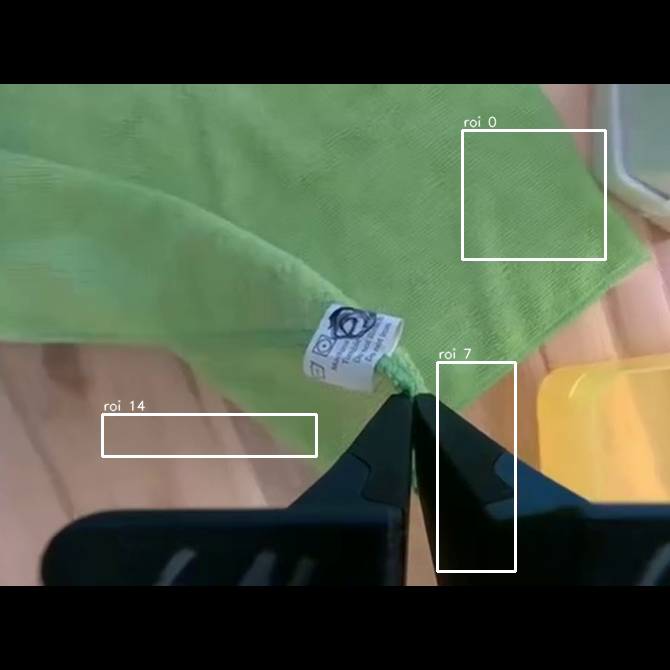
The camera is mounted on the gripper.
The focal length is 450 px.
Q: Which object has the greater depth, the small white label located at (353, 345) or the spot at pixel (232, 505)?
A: the spot at pixel (232, 505)
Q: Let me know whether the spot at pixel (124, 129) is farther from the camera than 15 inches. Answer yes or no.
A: no
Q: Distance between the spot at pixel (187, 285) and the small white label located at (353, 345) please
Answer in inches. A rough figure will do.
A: 4 inches
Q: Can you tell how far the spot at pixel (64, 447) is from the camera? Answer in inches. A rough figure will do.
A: 9 inches
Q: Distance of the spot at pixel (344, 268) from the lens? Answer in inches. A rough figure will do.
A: 9 inches
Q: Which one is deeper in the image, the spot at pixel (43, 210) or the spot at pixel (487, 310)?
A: the spot at pixel (487, 310)
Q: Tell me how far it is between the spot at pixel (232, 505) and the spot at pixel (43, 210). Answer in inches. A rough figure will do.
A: 7 inches
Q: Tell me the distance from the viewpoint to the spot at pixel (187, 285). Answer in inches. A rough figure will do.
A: 8 inches
